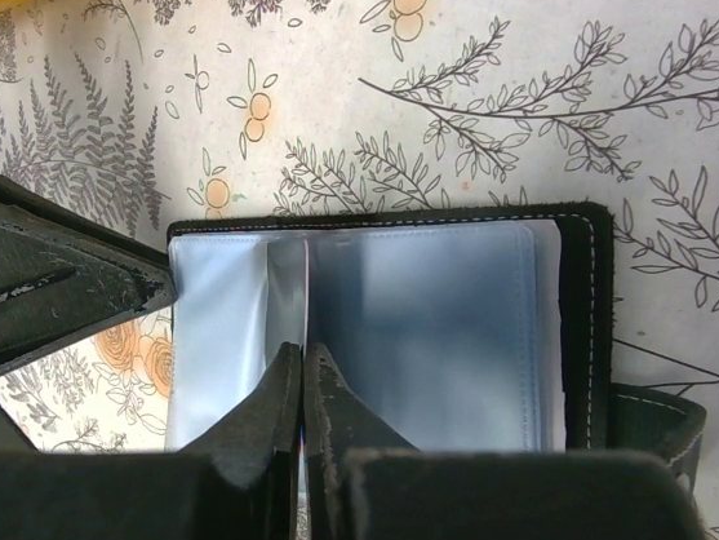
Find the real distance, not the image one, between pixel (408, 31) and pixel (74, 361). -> 23.6 cm
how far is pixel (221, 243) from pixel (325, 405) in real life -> 11.1 cm
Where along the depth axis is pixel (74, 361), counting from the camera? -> 28.1 cm
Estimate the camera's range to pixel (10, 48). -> 28.7 cm
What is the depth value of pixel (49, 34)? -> 26.2 cm
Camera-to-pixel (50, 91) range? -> 26.6 cm
